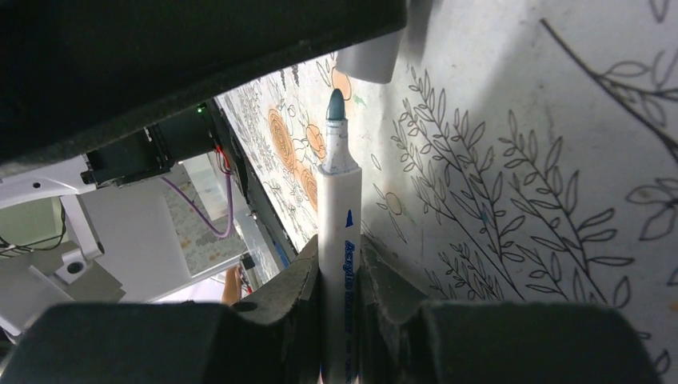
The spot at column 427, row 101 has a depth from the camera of 0.080 metres.
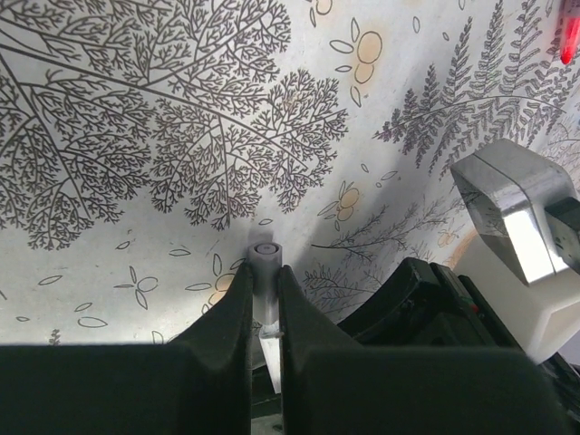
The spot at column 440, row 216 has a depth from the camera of 0.223 metres.
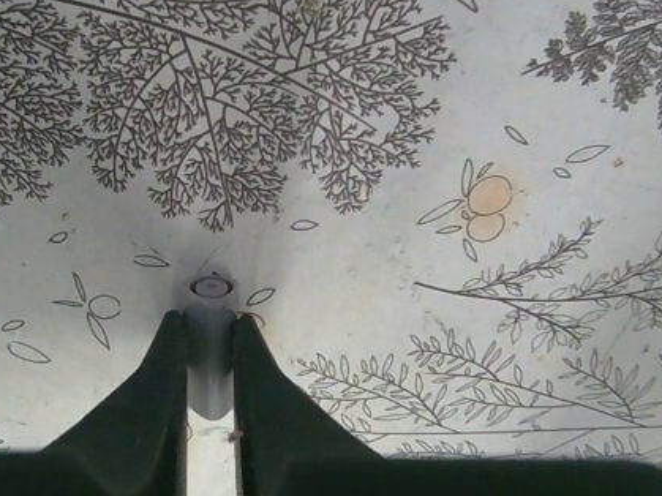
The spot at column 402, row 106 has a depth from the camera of 0.136 metres.
